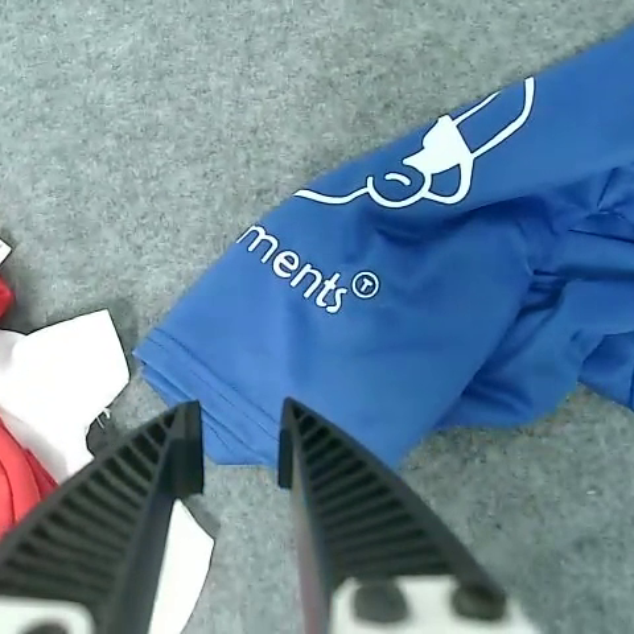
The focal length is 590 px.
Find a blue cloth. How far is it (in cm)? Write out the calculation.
Pixel: (468, 271)
Opposite edges: (380, 150), (509, 426)
Apparent span = sqrt((509 - 380)^2 + (426 - 150)^2) = 305 px
Physical span ≈ 13.8 cm
Distance from the camera = focal length * physical span / apparent span = 590 * 13.8 / 305 = 26.7 cm
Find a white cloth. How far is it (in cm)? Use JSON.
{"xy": [50, 379], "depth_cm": 27.8}
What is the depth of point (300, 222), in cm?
28.2
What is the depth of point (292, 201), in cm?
28.5
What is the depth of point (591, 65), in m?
0.260
